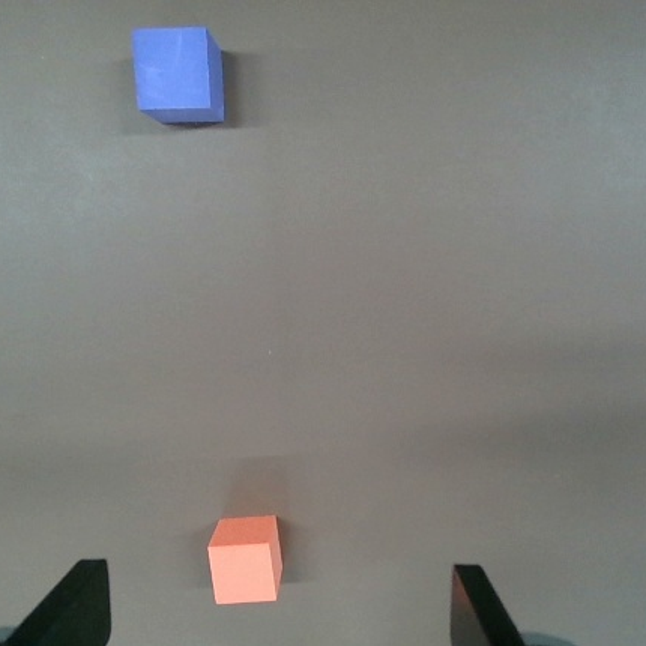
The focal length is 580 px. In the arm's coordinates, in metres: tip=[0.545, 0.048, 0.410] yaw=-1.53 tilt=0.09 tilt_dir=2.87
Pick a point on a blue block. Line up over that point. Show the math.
Blue block: at (178, 60)
Going straight down, the gripper lands at: (319, 339)
Gap right in the picture ≈ -0.107 m
Gap up in the picture ≈ 0.238 m
Picture right, in the arm's axes = (cos(yaw), sin(yaw)) = (cos(-1.53), sin(-1.53)) = (0.041, -0.999)
Picture up, in the arm's axes = (-sin(yaw), cos(yaw)) = (0.999, 0.041)
Move = gap right × picture right + gap up × picture up = -0.107 × (0.041, -0.999) + 0.238 × (0.999, 0.041) = (0.233, 0.117) m
Target = tip + move = (0.545, 0.048) + (0.233, 0.117) = (0.778, 0.165) m
Distance to move = √(0.233² + 0.117²) = 0.261 m
Lined up to begin with (within 0.02 m)? 0.261 ≥ 0.02, so no
